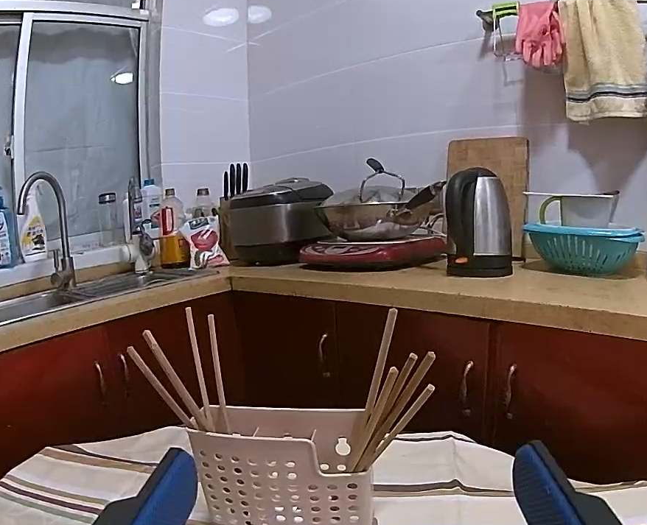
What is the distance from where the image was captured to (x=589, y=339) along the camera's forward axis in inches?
24.07

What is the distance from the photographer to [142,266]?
1.458 m

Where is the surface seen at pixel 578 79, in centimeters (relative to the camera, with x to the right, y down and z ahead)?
(64.3, -50.6, 97.3)

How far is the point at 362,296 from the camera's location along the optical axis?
89.9cm

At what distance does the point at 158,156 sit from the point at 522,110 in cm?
129.0

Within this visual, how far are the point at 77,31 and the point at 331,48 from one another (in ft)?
3.458

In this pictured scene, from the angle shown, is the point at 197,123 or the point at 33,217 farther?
the point at 197,123

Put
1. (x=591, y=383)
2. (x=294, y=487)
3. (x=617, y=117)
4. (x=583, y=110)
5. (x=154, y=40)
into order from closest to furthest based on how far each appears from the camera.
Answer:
(x=294, y=487), (x=591, y=383), (x=617, y=117), (x=583, y=110), (x=154, y=40)

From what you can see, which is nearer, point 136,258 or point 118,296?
point 118,296

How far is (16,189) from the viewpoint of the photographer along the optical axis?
4.259 feet

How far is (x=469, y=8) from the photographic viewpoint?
1.215 meters

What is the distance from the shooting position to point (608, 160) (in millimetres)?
1018

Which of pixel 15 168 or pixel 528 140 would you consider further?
pixel 15 168

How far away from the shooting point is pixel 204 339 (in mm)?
1138

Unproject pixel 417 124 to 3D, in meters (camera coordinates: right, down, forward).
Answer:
(0.296, -0.457, 1.404)

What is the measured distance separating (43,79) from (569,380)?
6.293 ft

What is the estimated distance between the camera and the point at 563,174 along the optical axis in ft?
3.642

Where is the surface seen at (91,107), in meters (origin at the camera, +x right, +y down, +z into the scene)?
(-0.928, -0.651, 1.578)

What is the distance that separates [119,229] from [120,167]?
0.292 metres

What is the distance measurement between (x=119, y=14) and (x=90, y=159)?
629mm

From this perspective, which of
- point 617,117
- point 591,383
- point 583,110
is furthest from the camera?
point 583,110

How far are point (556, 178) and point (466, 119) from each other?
0.330 m

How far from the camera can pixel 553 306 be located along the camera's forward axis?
642 millimetres
